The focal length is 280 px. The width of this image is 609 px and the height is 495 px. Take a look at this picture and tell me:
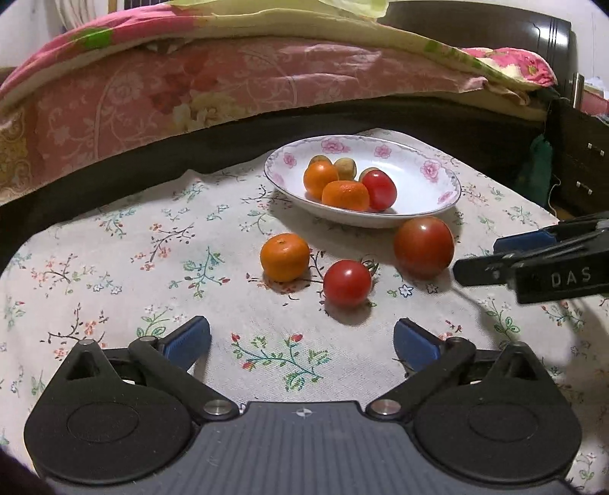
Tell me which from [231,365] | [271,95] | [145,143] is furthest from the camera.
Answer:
[271,95]

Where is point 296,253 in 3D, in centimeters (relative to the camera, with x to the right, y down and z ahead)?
(-0.7, -0.3, 17.4)

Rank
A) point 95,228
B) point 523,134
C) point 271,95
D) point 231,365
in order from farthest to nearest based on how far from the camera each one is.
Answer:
point 523,134 → point 271,95 → point 95,228 → point 231,365

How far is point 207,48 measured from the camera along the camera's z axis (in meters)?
0.250

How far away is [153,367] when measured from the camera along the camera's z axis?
0.074 meters

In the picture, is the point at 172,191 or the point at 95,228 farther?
the point at 172,191

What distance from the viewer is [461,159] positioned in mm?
614

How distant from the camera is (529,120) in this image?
73.6cm

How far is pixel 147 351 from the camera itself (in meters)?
0.082

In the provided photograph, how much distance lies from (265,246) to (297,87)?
25.0 cm

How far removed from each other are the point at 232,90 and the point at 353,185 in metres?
0.198

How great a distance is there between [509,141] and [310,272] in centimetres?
97.0

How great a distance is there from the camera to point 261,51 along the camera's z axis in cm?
27.9

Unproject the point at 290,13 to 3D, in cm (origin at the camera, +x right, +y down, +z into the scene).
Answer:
(-2.3, -32.2, 27.2)

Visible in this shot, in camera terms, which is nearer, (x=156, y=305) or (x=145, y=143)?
(x=156, y=305)

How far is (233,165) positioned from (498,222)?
0.311 m

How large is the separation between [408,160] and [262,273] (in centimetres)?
21.7

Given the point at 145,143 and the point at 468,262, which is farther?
the point at 145,143

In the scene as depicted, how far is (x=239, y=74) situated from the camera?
0.913ft

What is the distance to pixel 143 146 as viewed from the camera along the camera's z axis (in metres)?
0.260

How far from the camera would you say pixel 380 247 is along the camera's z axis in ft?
0.683

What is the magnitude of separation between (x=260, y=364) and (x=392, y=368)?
2.69 inches

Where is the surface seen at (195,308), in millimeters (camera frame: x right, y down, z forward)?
(-69, 31, 163)
